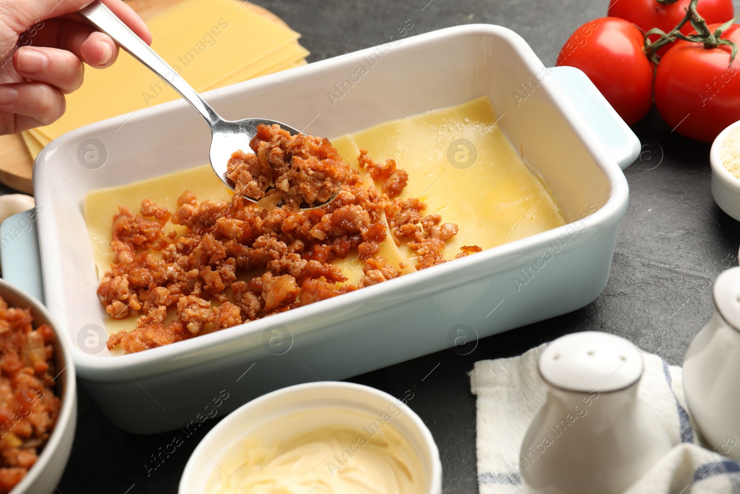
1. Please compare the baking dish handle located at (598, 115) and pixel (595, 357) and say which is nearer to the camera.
pixel (595, 357)
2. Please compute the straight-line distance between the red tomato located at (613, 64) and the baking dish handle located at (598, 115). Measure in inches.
3.1 in
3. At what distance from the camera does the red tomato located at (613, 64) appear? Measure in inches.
23.1 in
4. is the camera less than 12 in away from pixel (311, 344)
no
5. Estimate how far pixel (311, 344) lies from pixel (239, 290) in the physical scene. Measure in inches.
2.9 in
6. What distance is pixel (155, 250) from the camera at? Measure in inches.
21.8 in
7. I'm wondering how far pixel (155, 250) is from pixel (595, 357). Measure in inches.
10.4 in
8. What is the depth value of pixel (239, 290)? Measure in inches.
20.3 in
